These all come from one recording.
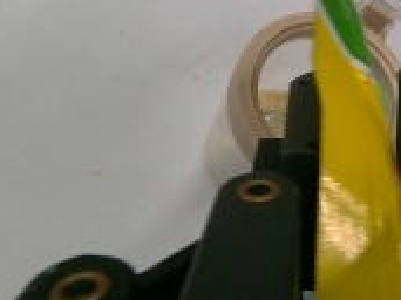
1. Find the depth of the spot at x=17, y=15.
The spot at x=17, y=15 sits about 300 millimeters away.
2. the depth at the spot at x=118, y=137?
Roughly 286 millimeters.
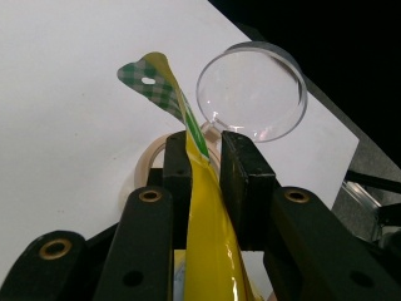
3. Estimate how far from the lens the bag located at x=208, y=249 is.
It's 76 millimeters away.
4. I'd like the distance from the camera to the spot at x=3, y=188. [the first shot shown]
It's about 274 millimeters away.
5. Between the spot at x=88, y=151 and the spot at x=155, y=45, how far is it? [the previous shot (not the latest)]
Looks like 71 millimeters.
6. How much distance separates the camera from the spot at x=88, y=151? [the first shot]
I'd estimate 283 millimeters.
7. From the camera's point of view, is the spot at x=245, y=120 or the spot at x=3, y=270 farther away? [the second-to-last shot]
Farther: the spot at x=3, y=270
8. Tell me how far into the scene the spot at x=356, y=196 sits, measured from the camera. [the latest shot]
I'd estimate 1387 millimeters.
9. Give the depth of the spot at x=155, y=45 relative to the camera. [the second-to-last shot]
About 303 millimeters from the camera.
